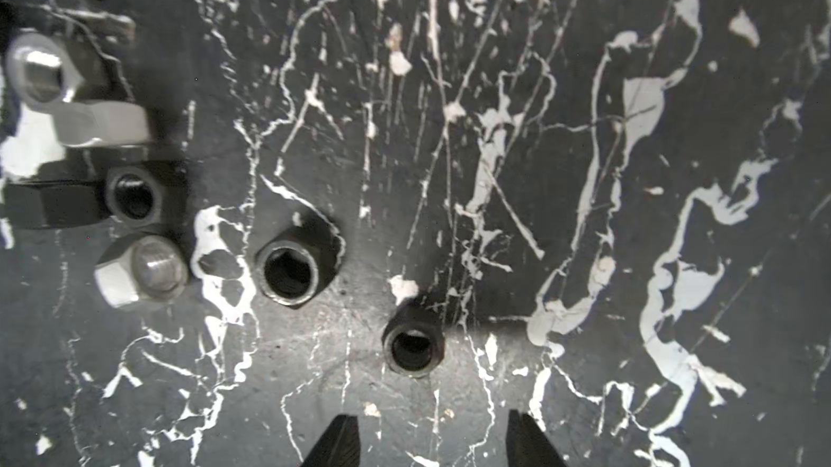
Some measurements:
- Advance the TCP 4 in along its approach direction: would it remain short of the black nut at pixel (414,343)?
- nope
